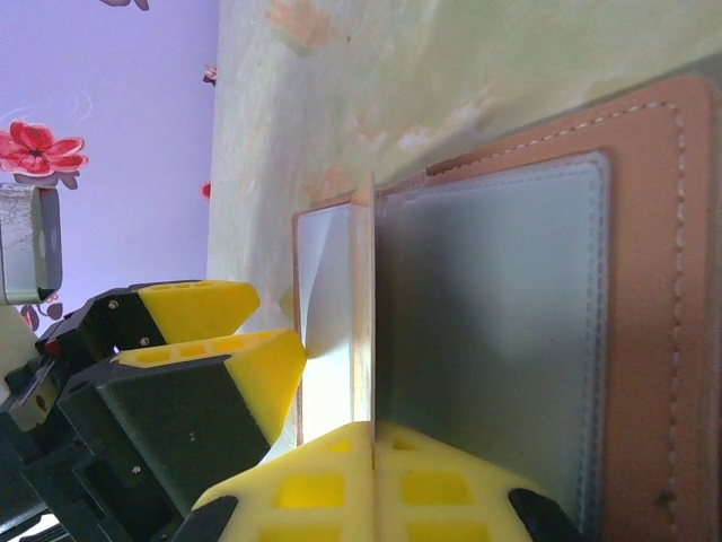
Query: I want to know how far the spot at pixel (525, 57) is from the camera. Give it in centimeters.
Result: Roughly 8.4 cm.
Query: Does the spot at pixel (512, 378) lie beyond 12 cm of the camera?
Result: no
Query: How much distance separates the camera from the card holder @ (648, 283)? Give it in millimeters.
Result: Roughly 61 mm.
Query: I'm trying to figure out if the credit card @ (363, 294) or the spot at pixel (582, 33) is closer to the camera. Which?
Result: The closer one is the spot at pixel (582, 33).
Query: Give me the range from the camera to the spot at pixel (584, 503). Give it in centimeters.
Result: Approximately 6.9 cm.
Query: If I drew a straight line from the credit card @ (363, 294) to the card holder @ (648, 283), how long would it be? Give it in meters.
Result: Estimated: 0.075 m.
